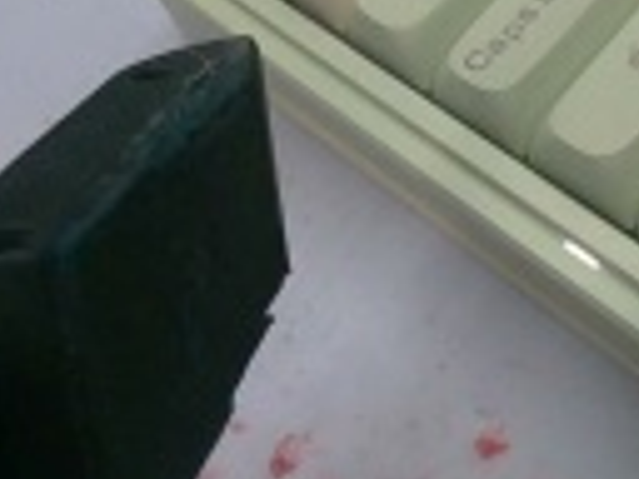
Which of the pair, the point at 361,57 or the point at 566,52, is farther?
the point at 361,57

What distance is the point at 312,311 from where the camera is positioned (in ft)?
0.573

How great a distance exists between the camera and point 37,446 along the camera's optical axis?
0.082 metres

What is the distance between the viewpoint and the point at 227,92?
101mm

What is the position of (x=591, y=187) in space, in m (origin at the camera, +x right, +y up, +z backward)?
(0.032, 0.006, -0.126)

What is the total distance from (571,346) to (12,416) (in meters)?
0.086

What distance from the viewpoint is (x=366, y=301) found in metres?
0.170

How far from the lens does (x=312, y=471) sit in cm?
16.1

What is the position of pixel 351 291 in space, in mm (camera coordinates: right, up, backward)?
(6, -8, -172)

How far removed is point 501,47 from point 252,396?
0.222ft

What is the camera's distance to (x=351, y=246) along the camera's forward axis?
0.176m

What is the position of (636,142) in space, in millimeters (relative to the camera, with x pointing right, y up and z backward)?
(36, 11, -122)

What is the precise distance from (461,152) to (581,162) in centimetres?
2.0

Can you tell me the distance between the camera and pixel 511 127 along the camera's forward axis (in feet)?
0.446

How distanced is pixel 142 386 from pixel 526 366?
76 millimetres

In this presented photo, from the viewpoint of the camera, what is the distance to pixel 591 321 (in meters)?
0.135

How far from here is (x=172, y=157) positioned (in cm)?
9.1

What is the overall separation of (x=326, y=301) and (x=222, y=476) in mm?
29

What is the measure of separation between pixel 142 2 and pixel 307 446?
11.1 centimetres
